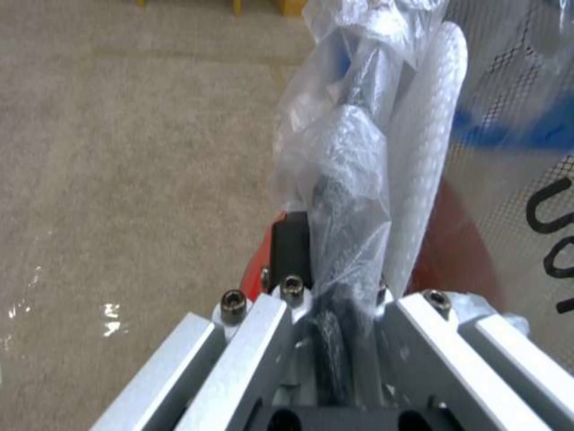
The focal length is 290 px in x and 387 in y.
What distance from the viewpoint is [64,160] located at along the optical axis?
1.956 ft

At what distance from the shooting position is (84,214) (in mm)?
543

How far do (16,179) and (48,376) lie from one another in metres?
0.323

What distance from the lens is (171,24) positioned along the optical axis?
908mm

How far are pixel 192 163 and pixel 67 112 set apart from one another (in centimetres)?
30.2

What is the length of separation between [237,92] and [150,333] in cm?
51.7

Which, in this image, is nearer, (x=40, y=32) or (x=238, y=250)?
(x=238, y=250)

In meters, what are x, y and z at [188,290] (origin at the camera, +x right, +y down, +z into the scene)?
(-0.170, 0.098, 0.507)

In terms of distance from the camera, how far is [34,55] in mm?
737

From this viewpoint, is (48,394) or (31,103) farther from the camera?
(31,103)

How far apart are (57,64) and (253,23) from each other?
575mm

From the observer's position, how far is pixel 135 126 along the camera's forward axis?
2.206 ft

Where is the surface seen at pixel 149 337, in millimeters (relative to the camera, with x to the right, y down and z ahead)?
(-216, 145, 459)

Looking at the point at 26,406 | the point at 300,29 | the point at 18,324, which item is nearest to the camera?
the point at 26,406

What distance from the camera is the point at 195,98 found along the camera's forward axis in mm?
753

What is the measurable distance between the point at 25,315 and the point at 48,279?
0.048 m

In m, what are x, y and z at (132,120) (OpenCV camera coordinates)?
(-0.361, -0.167, 0.681)

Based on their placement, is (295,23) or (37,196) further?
(295,23)

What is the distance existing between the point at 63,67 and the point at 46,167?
27.0 centimetres

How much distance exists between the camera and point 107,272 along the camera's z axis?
1.632 ft

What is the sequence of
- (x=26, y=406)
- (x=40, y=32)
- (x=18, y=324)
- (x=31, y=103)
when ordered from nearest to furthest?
(x=26, y=406) < (x=18, y=324) < (x=31, y=103) < (x=40, y=32)

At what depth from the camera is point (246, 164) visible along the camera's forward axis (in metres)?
0.672

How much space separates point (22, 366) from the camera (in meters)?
0.411
